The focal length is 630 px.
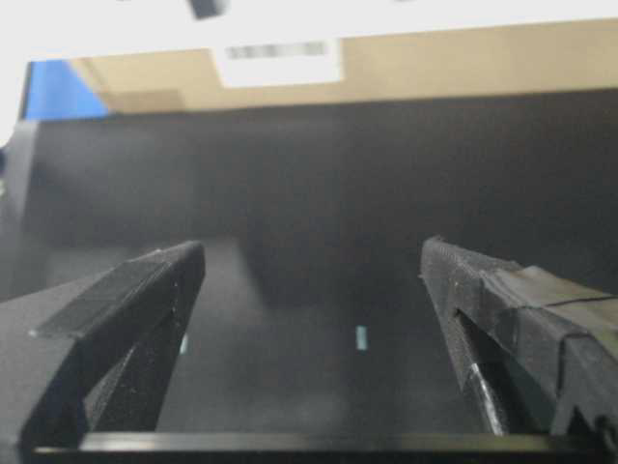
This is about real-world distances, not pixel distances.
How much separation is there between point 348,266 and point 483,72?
140 millimetres

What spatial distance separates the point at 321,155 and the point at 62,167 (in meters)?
0.165

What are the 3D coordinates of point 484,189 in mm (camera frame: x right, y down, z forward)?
(106, -30, 371)

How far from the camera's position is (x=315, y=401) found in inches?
13.14

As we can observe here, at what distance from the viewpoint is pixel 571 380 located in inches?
3.33

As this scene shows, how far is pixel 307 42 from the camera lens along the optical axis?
0.342 metres

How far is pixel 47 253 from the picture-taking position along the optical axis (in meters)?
0.379

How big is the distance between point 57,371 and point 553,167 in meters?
0.351

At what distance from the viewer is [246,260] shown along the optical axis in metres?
0.367

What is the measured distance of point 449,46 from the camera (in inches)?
13.74

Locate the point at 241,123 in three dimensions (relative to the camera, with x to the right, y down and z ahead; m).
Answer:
(-0.040, -0.075, 0.400)

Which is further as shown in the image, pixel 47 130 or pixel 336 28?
pixel 47 130

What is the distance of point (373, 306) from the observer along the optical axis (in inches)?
13.74

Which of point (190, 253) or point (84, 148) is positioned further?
point (84, 148)

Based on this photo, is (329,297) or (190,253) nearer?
(190,253)

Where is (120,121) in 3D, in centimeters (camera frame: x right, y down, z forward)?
(-12.0, -7.8, 40.8)

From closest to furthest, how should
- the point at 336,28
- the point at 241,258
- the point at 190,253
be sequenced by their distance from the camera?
the point at 190,253, the point at 336,28, the point at 241,258

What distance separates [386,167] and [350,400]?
0.140 metres

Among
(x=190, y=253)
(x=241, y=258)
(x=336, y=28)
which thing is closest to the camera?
(x=190, y=253)

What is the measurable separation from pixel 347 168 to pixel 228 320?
11.6 centimetres

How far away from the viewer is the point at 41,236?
384 millimetres

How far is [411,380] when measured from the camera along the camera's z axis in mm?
333

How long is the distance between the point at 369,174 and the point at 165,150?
0.425ft
